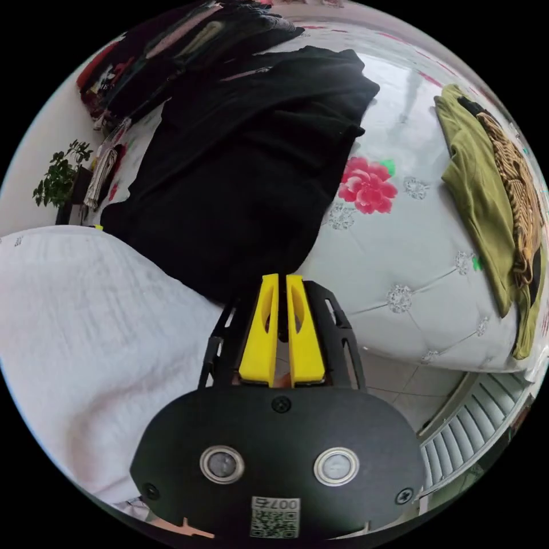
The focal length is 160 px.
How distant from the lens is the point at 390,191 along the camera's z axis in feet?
0.493

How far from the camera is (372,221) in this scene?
0.528ft

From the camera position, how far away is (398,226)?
0.152 metres

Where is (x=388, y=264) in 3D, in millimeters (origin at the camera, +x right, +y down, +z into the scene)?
(131, -18, 158)

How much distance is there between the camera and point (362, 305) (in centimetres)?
17.0

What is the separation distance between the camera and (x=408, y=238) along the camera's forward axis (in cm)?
14.9

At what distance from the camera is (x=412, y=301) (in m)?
0.151

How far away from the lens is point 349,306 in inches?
6.86

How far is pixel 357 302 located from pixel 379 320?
0.121 ft

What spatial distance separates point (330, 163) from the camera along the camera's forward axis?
168mm

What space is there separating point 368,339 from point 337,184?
195 millimetres

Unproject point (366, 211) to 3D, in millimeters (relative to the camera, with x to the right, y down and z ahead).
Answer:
(107, -81, 162)

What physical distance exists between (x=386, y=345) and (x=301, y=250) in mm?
160

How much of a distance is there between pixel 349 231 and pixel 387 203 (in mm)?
65

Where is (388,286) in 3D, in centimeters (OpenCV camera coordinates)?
(13.1, 0.7, 15.9)

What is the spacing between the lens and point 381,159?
0.148m

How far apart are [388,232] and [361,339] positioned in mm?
132

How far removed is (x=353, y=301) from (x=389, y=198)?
0.135 metres
